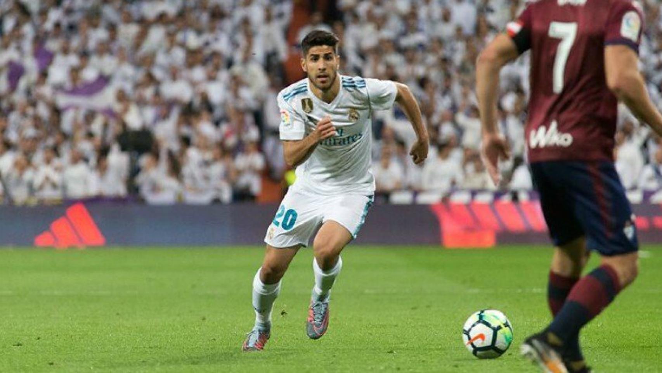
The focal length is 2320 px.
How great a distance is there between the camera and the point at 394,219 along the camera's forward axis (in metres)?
39.5

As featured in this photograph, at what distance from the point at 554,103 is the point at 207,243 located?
95.4 ft

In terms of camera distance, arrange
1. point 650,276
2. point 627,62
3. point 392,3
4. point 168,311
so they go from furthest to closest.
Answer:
point 392,3, point 650,276, point 168,311, point 627,62

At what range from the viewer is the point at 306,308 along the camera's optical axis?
21.4 meters

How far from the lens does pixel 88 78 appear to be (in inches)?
1751

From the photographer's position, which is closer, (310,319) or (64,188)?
(310,319)

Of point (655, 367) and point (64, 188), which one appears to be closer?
point (655, 367)

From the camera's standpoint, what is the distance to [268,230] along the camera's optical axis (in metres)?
15.9

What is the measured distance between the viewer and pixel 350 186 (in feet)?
53.6

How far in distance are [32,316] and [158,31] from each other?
26.6 metres

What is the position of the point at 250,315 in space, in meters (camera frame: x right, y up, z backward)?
(-0.70, -1.12, -20.25)

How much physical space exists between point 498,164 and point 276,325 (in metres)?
7.71

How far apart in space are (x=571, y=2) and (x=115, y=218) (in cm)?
2925

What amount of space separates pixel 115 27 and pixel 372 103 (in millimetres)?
31037

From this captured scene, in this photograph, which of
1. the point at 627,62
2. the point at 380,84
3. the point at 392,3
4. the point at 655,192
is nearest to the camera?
the point at 627,62

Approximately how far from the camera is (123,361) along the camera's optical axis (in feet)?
47.0

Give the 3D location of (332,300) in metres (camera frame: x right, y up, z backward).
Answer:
(0.02, -1.12, -22.80)

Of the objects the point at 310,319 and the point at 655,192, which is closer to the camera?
the point at 310,319

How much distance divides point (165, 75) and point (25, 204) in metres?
6.66

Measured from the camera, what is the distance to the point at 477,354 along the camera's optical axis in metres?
14.3

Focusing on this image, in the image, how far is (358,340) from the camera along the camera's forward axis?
54.1 feet

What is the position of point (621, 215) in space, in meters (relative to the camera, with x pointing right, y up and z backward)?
(1.34, -0.13, -10.70)

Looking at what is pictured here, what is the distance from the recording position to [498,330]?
14.4 m
